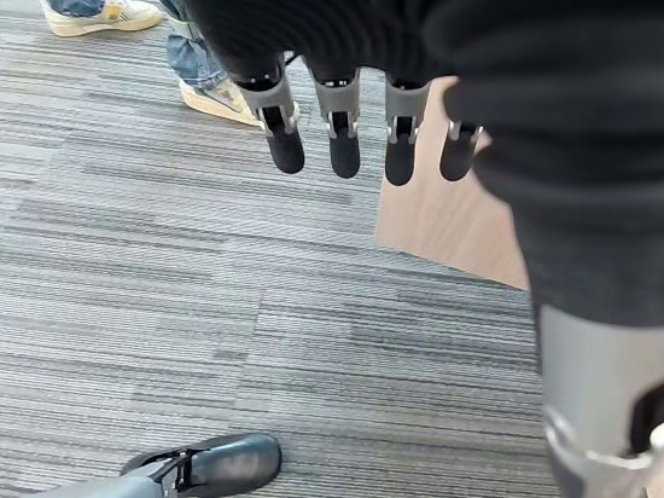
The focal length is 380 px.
how far away is point (38, 472) from point (595, 281)
Use millimeters.
628 mm.
Need depth of point (632, 355) from the camera. Use millimeters.
63 mm.
Point (38, 472) nearer to the lens than point (498, 46)?
No.
Find the distance between point (355, 333) and the camera. Use millimeters.
550 mm.
